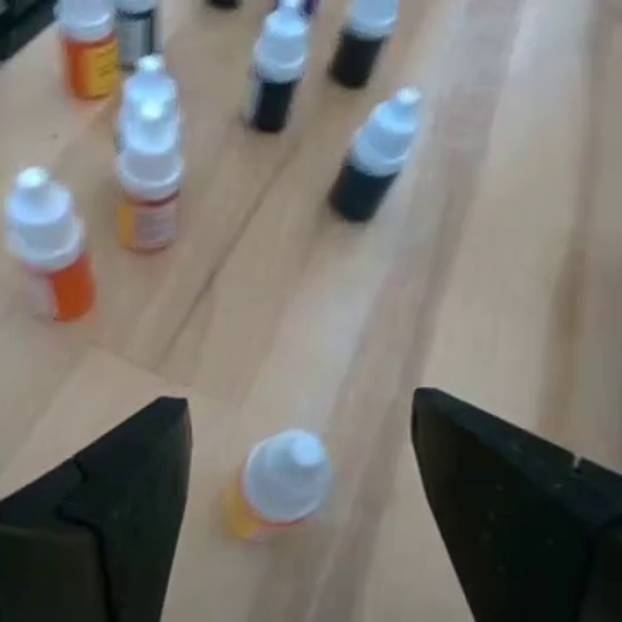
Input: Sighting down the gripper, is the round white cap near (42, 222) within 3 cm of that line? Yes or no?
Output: No.
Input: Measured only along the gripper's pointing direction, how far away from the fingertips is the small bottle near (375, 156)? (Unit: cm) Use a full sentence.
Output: Counting only the direction the gripper points, the small bottle near (375, 156) is ahead of the jaw tips by 8.7 cm.
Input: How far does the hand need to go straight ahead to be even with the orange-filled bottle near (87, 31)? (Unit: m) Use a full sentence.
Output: The axial distance from the jaws to the orange-filled bottle near (87, 31) is 0.113 m.
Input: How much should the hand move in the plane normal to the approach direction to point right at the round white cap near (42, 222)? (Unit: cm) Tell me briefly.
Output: The gripper should go 6.0 cm left and 2.9 cm up.
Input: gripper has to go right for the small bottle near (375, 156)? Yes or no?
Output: Yes.
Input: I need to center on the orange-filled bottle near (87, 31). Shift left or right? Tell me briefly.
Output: The orange-filled bottle near (87, 31) lies to the gripper's left.
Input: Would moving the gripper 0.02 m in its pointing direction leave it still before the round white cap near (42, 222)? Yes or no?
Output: Yes.
